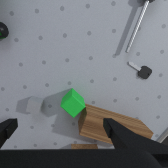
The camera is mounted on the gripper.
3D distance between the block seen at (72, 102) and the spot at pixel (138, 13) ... 18.8 cm
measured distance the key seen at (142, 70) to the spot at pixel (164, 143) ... 16.1 cm
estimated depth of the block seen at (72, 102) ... 20.6 cm
